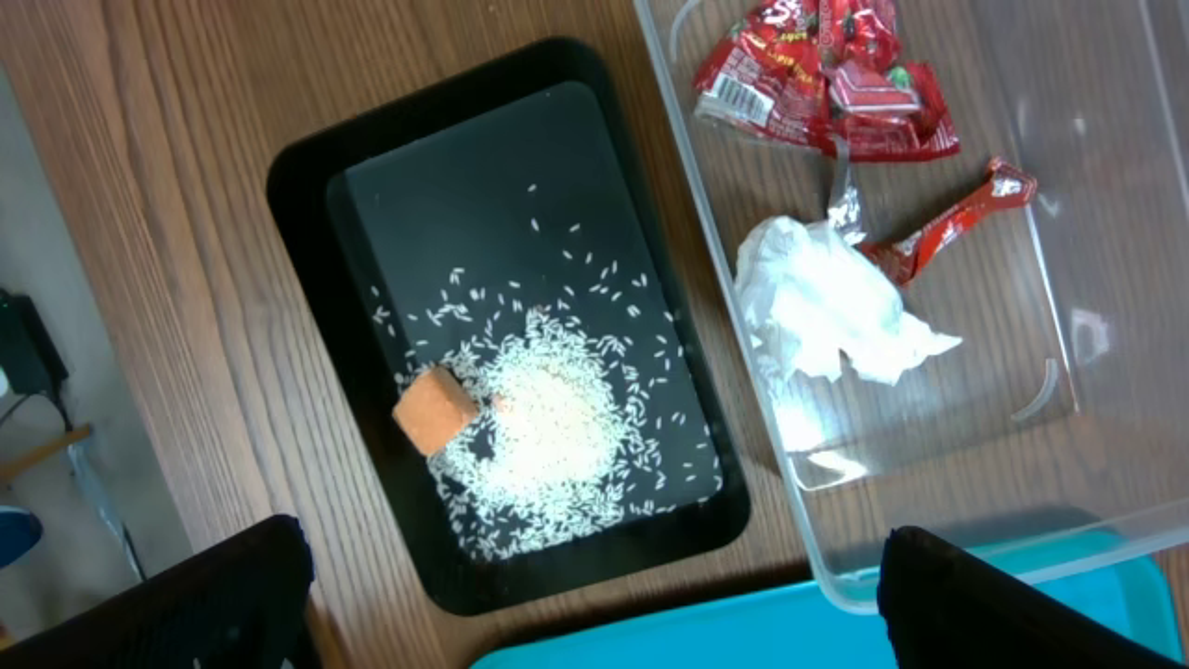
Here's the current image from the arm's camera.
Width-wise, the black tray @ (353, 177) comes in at 18.9 centimeters.
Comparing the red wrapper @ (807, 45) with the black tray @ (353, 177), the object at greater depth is the black tray.
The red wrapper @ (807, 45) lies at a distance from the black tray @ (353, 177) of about 25.0 centimeters.
